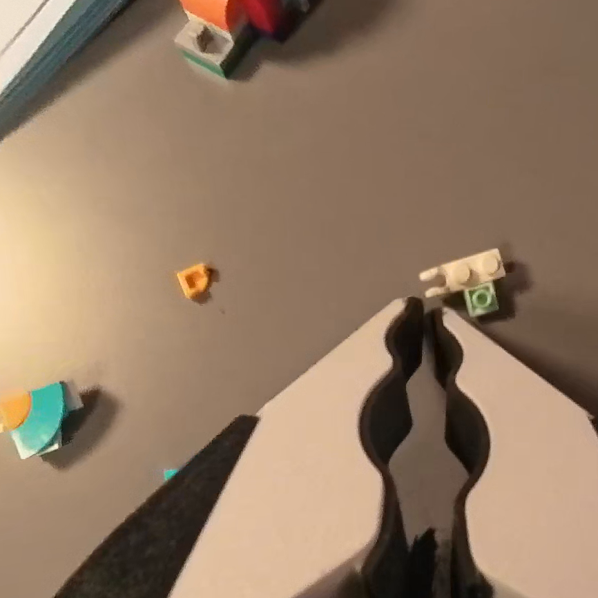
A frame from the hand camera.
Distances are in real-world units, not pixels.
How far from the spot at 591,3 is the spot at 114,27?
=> Approximately 14.9 cm.
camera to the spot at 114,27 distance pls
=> Approximately 20.2 cm.
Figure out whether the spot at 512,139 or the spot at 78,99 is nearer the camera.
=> The spot at 512,139.
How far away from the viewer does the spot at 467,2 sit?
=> Approximately 18.0 cm.
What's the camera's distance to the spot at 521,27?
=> Approximately 17.4 cm.
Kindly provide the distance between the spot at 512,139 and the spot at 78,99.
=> Approximately 13.1 cm.
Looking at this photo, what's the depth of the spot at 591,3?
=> Approximately 17.1 cm.
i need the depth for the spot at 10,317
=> Approximately 17.7 cm.
